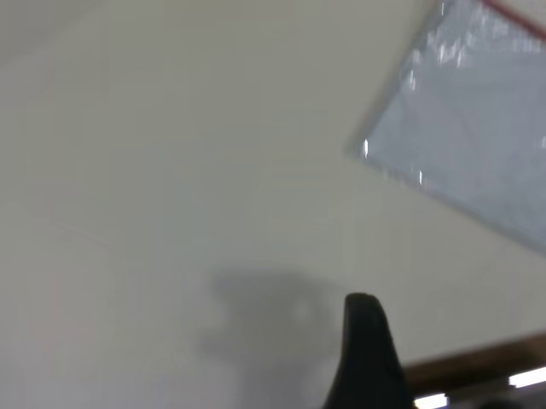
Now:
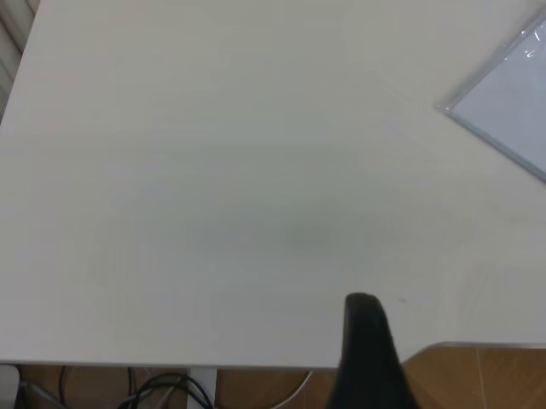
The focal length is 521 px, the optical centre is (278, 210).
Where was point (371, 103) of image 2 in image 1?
[282, 165]
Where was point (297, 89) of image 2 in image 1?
[211, 168]
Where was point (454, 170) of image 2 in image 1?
[368, 217]
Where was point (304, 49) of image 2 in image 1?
[206, 121]
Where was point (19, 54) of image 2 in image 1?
out of view
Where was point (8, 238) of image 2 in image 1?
[5, 389]
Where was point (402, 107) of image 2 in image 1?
[311, 163]
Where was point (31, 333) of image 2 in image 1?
out of view
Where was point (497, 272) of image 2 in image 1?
[419, 304]
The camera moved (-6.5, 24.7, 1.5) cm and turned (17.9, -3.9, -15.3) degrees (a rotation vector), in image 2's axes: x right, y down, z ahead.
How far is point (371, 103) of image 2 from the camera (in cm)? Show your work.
Match in image 1: (282, 165)
Lens distortion: small
Corrected for the turn = (282, 165) rotated by (-17.9, 3.9, 15.3) degrees = (308, 336)
Parallax in y = 336 - 103 = 233 px
Pixels from centre = 336 - 210 = 126 px
Depth = (focal length * move down - pixels from centre * move ahead) / parallax = (521 * 24.7 - 126 * 1.5) / 233 = (12868.7 - 189) / 233 = 12679.7 / 233 = 54.4 cm
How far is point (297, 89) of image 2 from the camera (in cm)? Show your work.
Match in image 1: (211, 168)
Lens distortion: small
Corrected for the turn = (211, 168) rotated by (-17.9, 3.9, 15.3) degrees = (237, 319)
Parallax in y = 319 - 89 = 230 px
Pixels from centre = 319 - 210 = 109 px
Depth = (focal length * move down - pixels from centre * move ahead) / parallax = (521 * 24.7 - 109 * 1.5) / 230 = (12868.7 - 163.5) / 230 = 12705.2 / 230 = 55.2 cm
